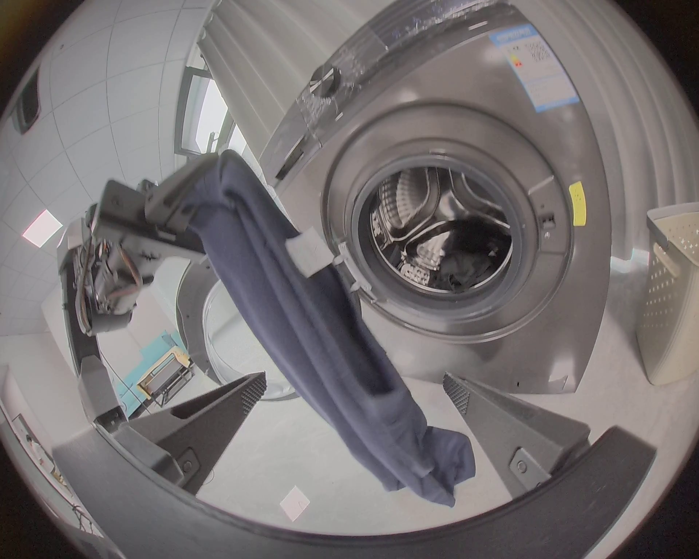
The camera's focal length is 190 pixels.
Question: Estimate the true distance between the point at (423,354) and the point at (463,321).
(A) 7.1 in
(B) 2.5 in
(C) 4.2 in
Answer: (A) 7.1 in

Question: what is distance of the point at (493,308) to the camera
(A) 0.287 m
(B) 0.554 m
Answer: (A) 0.287 m

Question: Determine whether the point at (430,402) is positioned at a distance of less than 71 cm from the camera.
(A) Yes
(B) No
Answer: (A) Yes

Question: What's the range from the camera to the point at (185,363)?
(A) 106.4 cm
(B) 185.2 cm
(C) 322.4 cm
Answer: (B) 185.2 cm

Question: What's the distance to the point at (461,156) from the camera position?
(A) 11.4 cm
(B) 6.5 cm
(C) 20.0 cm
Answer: (C) 20.0 cm

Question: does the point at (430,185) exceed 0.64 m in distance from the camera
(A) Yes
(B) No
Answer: (B) No

